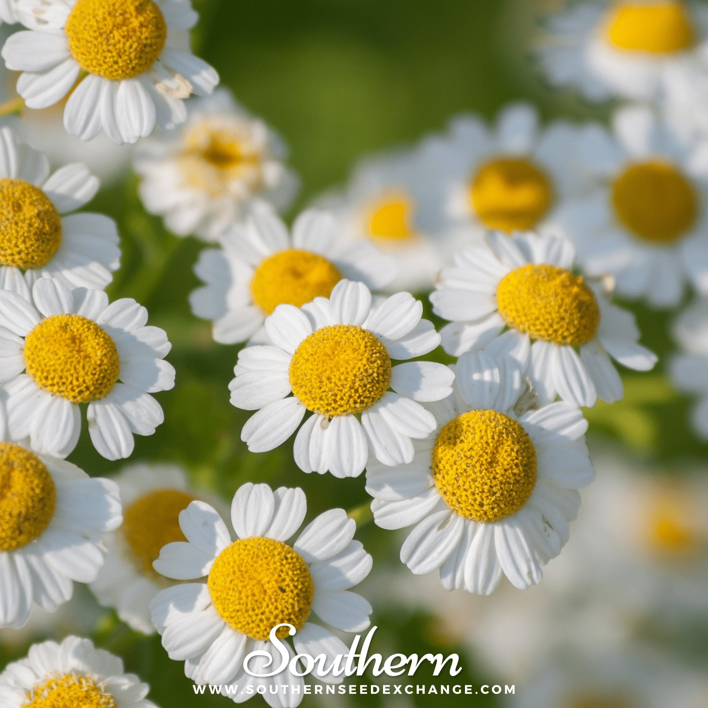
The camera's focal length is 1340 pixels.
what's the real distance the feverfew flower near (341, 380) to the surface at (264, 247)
Roughly 0.025 meters.
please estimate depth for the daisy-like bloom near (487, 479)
Roughly 0.109 meters.
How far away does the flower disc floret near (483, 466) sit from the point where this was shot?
Roughly 0.109 meters.
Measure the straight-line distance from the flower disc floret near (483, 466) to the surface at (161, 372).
Roughly 0.028 meters.
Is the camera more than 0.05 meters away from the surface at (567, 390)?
Yes.
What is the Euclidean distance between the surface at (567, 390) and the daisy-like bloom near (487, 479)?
Roughly 0.013 meters.
